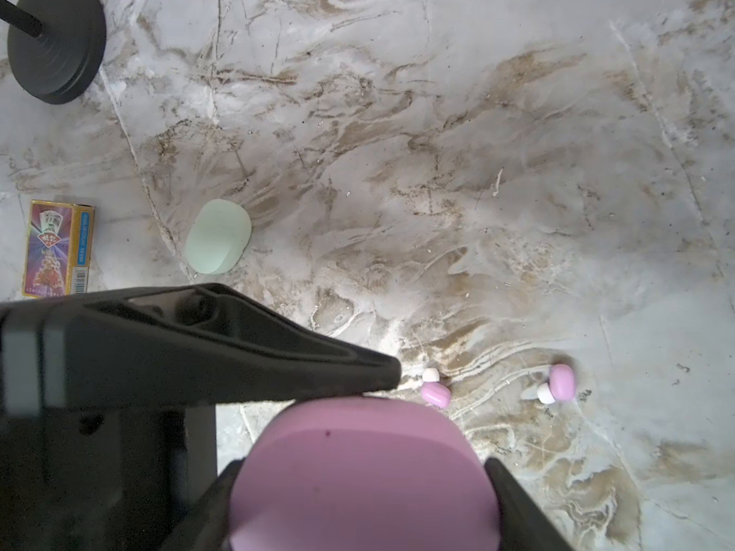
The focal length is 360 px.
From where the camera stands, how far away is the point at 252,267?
307 millimetres

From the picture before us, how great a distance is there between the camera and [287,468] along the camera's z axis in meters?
0.08

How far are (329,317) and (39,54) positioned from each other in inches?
14.87

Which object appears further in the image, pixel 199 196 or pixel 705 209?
pixel 199 196

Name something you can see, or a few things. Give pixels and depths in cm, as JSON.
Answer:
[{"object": "pink case", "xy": [363, 511], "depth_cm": 7.7}]

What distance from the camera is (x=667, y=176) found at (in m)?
0.23

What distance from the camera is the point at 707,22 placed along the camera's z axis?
0.23 metres

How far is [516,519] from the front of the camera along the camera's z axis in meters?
0.07

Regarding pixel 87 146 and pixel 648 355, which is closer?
pixel 648 355

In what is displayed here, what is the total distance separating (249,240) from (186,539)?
260 mm

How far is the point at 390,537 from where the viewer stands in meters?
0.08

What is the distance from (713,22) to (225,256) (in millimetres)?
358

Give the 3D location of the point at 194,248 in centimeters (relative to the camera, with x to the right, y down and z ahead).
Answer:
(-14.0, -2.1, 29.3)

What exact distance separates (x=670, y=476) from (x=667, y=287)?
0.11 m

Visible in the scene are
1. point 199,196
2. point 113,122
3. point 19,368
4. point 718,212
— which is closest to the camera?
point 19,368

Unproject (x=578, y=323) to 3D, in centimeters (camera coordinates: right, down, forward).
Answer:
(14.1, 3.0, 24.2)

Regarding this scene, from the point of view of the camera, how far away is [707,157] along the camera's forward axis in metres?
0.22

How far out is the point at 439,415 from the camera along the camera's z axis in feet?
0.29
